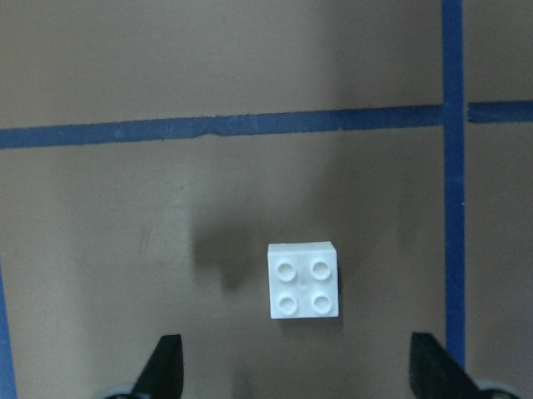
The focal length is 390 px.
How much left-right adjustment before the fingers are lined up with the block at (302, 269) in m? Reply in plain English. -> 0.003 m to the right to line up with the block at (302, 269).
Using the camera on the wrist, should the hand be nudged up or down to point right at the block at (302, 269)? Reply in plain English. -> Up, in the camera frame.
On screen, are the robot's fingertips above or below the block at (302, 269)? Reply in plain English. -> In the frame, the robot's fingertips are below the block at (302, 269).
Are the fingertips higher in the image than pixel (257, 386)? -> Yes.
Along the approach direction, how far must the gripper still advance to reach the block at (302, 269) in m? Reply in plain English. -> Estimated 0.022 m.
